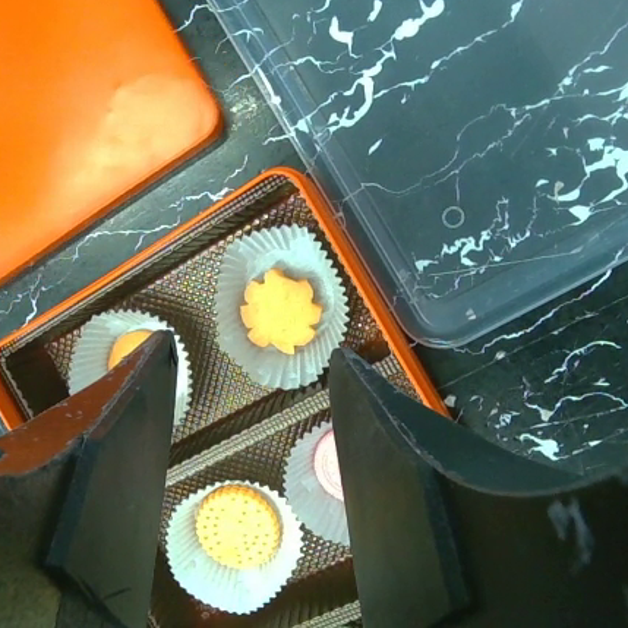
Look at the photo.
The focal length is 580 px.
Between the white paper liner @ 223,587 and the orange lid @ 15,82, the distance is 31.6 centimetres.
To grasp the yellow-orange cookie @ 239,529, the gripper must open about 4.8 centimetres.
